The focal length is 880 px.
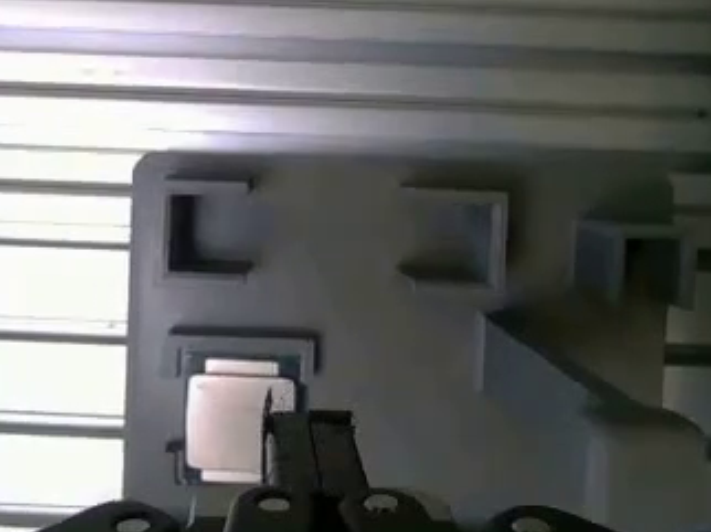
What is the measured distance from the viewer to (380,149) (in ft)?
1.168

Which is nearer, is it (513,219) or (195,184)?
(195,184)

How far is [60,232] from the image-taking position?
1.143 feet

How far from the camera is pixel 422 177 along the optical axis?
14.04 inches

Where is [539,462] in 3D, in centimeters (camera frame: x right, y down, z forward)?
(7.3, 7.9, 37.5)

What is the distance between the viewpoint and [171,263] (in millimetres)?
314

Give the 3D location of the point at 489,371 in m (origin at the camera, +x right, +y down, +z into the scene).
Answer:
(0.051, 0.041, 0.358)

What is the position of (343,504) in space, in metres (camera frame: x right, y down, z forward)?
(-0.002, 0.032, 0.122)

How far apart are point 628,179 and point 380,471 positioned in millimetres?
154

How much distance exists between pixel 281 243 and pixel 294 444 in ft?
0.685

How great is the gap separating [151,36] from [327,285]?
0.124 meters

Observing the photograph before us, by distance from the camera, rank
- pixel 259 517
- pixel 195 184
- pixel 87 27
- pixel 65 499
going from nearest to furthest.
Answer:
pixel 259 517 → pixel 195 184 → pixel 87 27 → pixel 65 499

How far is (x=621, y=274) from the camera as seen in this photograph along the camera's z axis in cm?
32.9

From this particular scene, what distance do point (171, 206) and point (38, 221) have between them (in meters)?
0.073

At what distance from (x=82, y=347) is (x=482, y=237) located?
0.546ft

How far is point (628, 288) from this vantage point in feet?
1.183

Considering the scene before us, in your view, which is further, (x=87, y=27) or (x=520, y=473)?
(x=520, y=473)

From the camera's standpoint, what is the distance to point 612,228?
0.332 m

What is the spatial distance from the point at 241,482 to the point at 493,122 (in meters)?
0.175

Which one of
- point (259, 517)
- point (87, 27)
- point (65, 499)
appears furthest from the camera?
point (65, 499)

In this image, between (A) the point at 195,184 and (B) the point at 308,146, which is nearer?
(A) the point at 195,184

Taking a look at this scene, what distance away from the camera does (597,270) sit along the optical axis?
13.49 inches

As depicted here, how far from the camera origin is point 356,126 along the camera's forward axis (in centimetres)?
35.4
